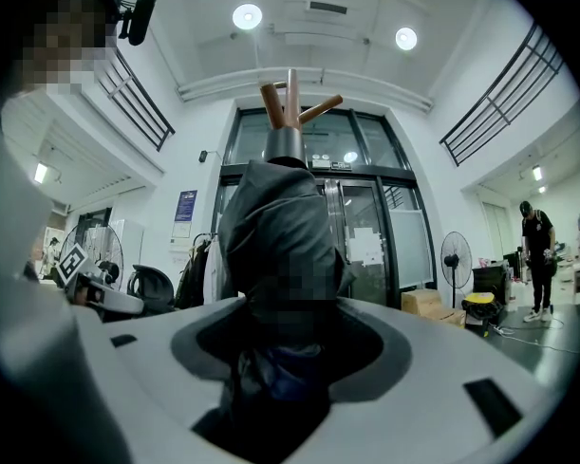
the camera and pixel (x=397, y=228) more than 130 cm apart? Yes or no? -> yes
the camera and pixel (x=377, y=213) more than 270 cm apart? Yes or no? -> no
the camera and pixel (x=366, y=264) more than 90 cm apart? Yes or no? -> yes
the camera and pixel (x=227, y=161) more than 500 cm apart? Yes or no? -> no
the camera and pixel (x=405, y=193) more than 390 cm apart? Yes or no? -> no
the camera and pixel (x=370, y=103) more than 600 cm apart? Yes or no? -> no
